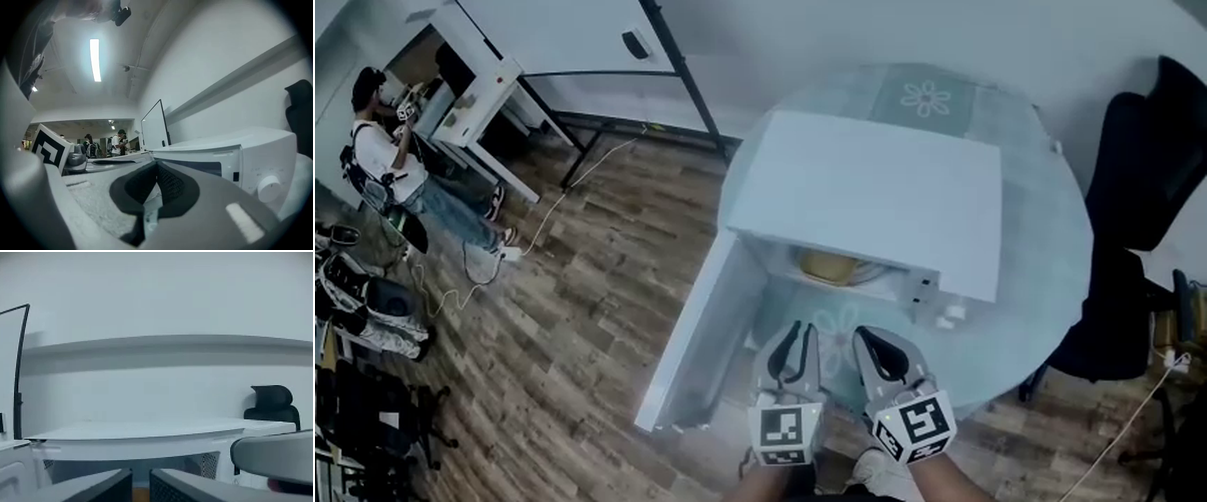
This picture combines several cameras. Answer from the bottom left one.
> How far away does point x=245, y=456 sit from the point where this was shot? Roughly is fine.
It's about 11 cm away.
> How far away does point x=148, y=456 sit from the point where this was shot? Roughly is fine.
It's about 22 cm away.
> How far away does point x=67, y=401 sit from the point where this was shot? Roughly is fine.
It's about 102 cm away.
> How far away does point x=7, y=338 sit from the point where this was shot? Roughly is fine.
It's about 77 cm away.
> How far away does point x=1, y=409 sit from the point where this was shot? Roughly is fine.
It's about 68 cm away.
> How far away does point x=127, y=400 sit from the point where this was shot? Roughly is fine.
It's about 104 cm away.
